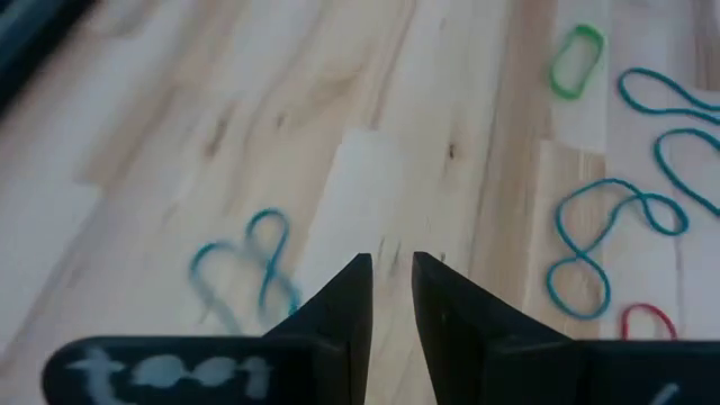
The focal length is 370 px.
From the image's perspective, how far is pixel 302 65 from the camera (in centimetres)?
27.0

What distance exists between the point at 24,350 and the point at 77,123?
145 mm

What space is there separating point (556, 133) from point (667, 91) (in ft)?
0.332

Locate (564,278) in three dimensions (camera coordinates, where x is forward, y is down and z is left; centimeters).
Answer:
(21.3, 4.2, -11.9)

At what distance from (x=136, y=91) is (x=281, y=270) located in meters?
0.171

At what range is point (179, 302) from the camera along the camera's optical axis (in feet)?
0.665

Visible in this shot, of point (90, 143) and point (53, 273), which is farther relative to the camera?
point (90, 143)

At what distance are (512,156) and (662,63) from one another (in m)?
0.158

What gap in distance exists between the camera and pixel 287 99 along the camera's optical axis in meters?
0.258

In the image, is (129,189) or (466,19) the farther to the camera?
(466,19)

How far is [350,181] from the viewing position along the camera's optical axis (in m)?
0.234

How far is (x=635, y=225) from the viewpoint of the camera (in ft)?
0.747

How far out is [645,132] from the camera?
255 mm

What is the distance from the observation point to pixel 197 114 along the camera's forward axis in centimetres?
25.1

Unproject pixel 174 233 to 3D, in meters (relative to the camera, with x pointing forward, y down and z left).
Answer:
(0.218, 0.016, 0.113)

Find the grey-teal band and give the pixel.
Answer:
(270, 269)

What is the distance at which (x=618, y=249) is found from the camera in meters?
0.221

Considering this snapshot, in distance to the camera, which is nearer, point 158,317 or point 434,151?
point 158,317
